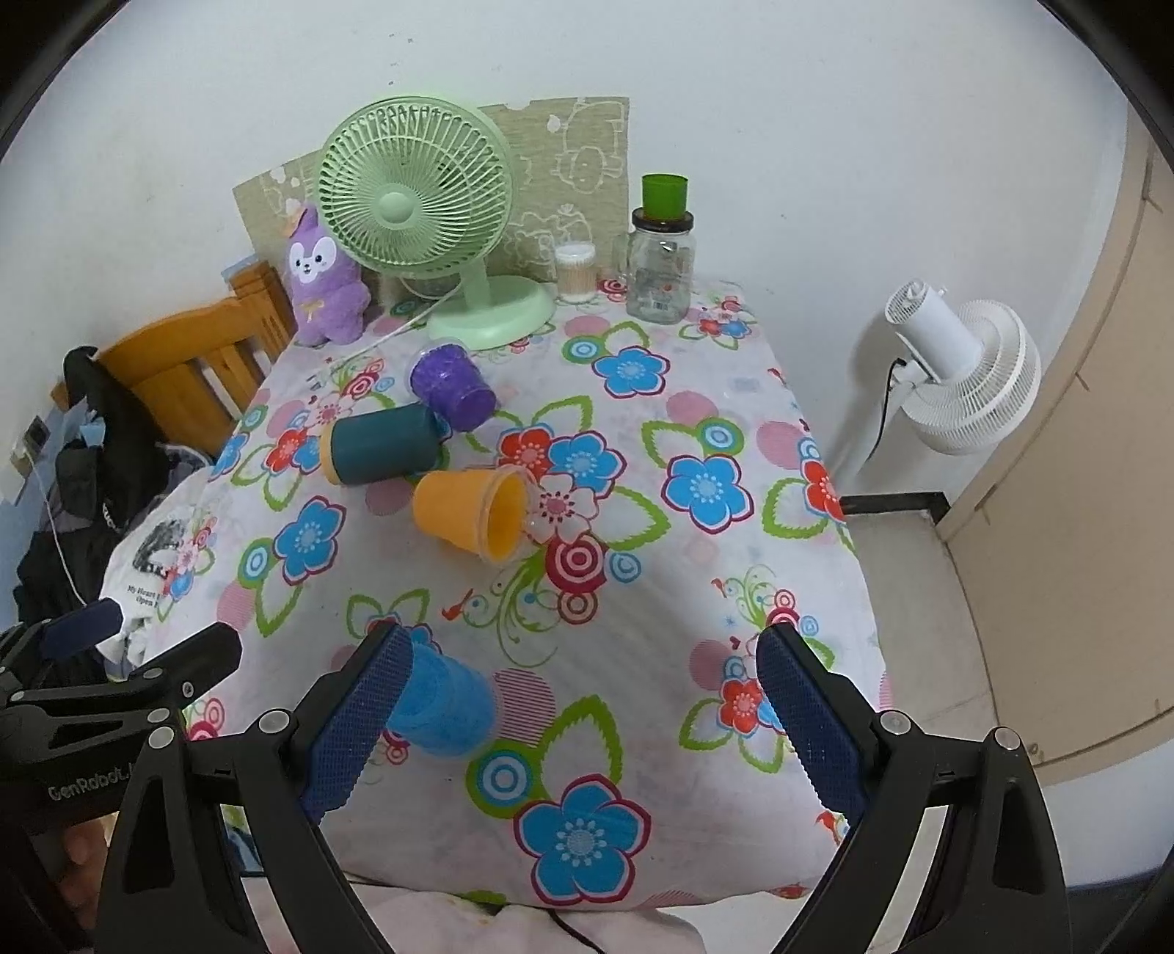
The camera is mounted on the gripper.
> In the image, should the green fan move up or down to reach the purple cup at [446, 379]?
down
> Toward the purple plush toy at [328, 293], how far does the orange cup at [475, 508] need to go in each camera direction: left/right, up/down, forward/back? (in metres) Roughly is fine.
0.28 m to the left, 0.29 m up, 0.20 m forward
> Is the width of the orange cup at [475, 508] greater than 0.039 m? True or false?
true
> camera-relative depth of the purple plush toy versus the green fan: farther or closer?
farther
